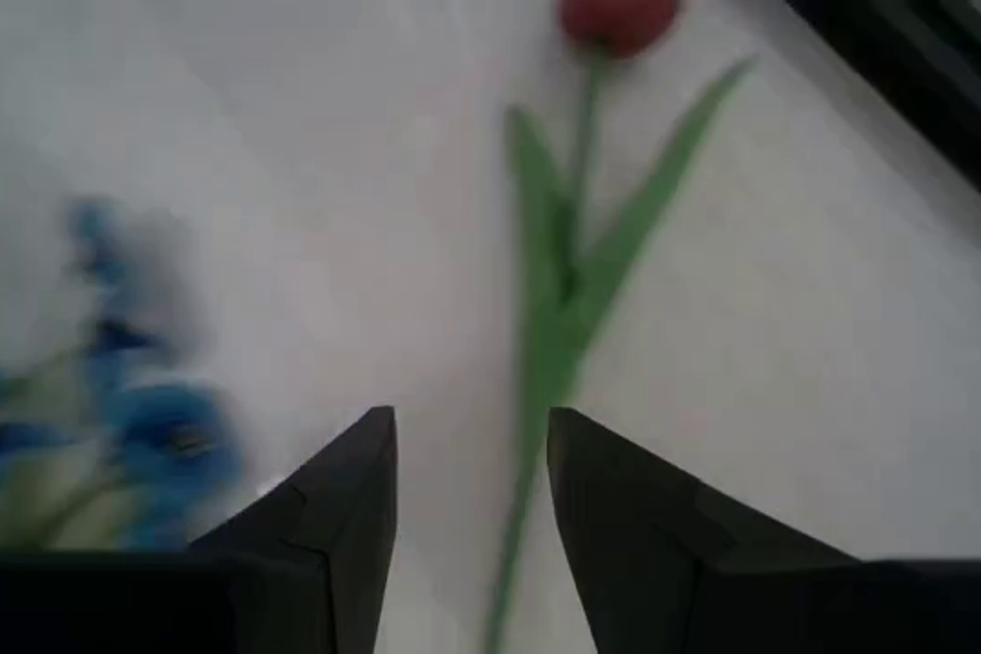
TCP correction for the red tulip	Right 0.043 m, then up 0.077 m.
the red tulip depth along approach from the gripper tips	0.083 m.
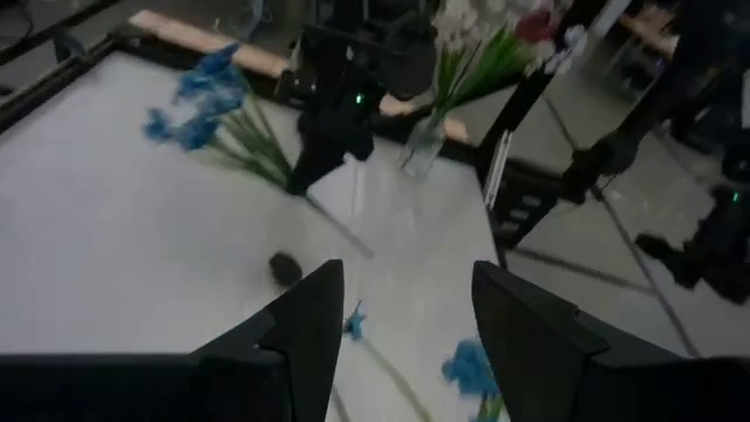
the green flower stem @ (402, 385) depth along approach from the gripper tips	0.250 m.
